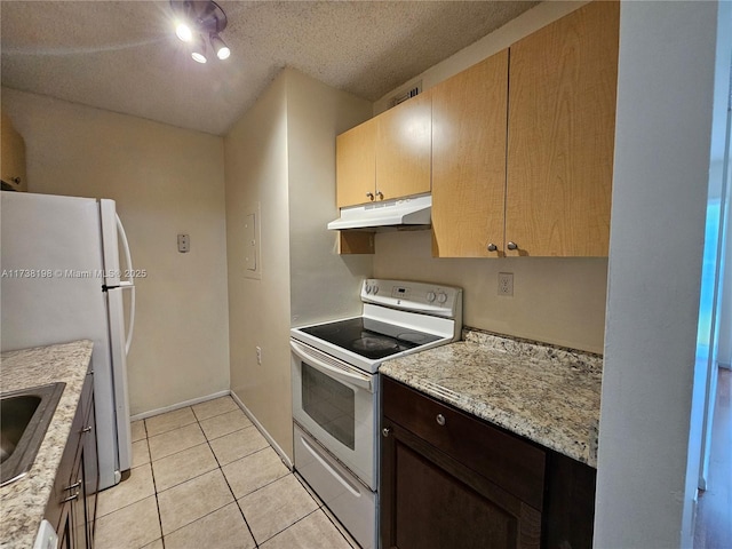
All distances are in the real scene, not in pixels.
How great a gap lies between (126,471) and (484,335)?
90.8 inches

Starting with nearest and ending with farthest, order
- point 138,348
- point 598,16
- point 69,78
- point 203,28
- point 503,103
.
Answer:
1. point 598,16
2. point 503,103
3. point 203,28
4. point 69,78
5. point 138,348

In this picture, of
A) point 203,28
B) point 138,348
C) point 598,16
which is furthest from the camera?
point 138,348

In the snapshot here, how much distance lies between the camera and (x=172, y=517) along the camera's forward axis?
1586mm

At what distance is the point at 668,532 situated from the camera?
0.47 meters

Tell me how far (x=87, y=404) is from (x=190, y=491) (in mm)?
843

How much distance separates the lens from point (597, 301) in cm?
118

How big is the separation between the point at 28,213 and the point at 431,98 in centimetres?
197

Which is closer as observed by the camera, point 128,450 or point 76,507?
point 76,507

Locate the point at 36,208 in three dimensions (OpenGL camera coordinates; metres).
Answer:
(-1.59, 0.32, -1.46)

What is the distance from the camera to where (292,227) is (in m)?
1.78

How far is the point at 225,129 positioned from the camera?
257 cm

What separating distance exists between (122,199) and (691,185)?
2986 millimetres

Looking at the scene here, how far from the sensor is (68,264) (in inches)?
61.0

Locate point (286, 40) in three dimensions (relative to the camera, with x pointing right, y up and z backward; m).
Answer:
(-0.39, 1.16, -1.50)

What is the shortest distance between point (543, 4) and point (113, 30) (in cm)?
193

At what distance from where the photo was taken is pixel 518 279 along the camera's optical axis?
141cm

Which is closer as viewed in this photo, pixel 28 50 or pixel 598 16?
pixel 598 16

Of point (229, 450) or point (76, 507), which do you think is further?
point (229, 450)

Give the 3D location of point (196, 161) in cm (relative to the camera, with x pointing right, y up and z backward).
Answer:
(-144, 96, -259)

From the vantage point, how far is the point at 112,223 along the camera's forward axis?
1663 millimetres

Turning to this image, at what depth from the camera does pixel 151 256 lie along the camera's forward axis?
7.98 feet

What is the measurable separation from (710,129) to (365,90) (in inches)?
75.4
